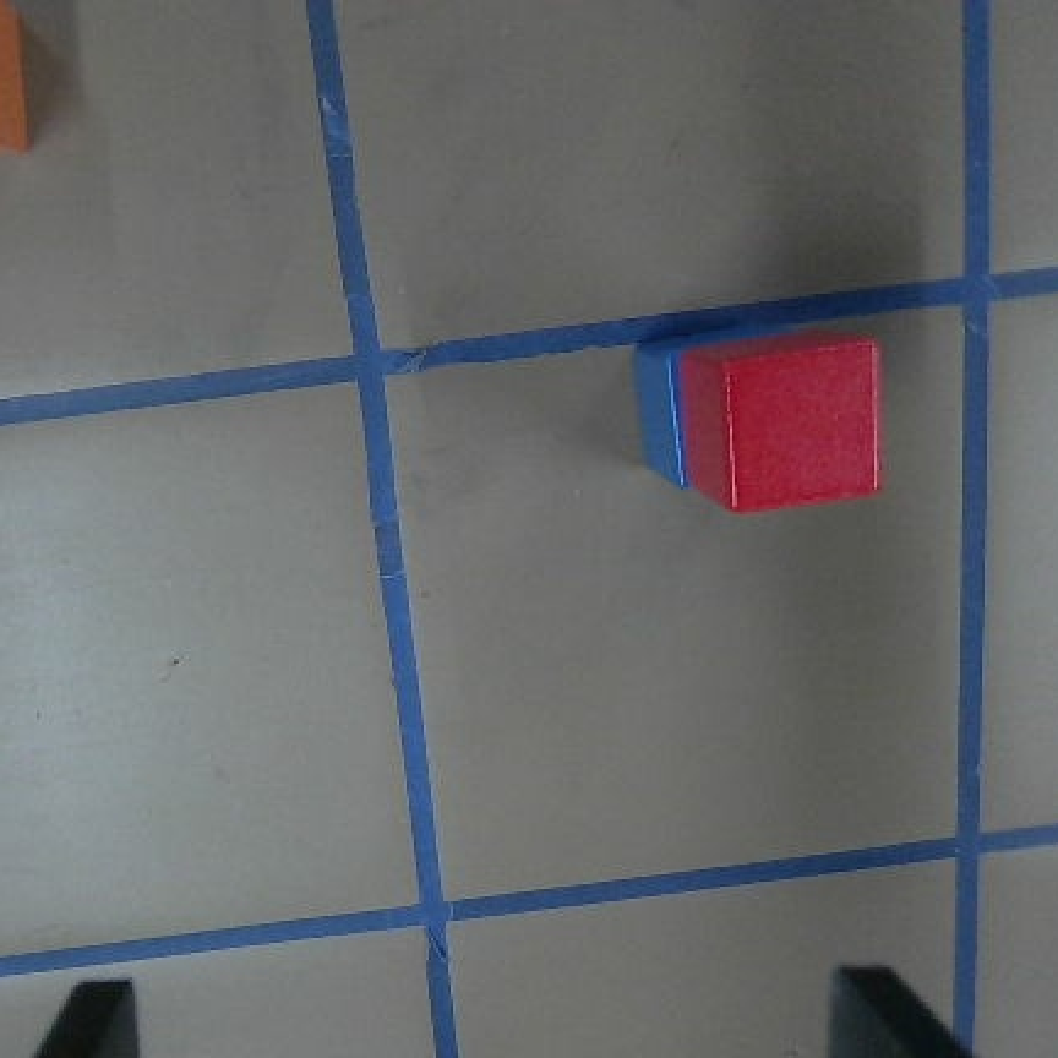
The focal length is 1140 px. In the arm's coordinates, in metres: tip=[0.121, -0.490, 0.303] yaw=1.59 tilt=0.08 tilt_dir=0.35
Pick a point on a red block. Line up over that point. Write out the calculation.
Red block: pixel (782, 415)
Where the gripper would land: (401, 585)
Error right in the picture ≈ 0.115 m
Error up in the picture ≈ 0.071 m
Picture right, in the arm's axes = (cos(yaw), sin(yaw)) = (cos(1.59), sin(1.59)) = (-0.019, 1.000)
Picture up, in the arm's axes = (-sin(yaw), cos(yaw)) = (-1.000, -0.019)
Move = error right × picture right + error up × picture up = 0.115 × (-0.019, 1.000) + 0.071 × (-1.000, -0.019) = (-0.073, 0.114) m
New position = tip + move = (0.121, -0.490) + (-0.073, 0.114) = (0.048, -0.376) m
Distance to move = √((-0.073)² + 0.114²) = 0.135 m
Lined up before moving (within 0.02 m)? 0.135 ≥ 0.02, so no
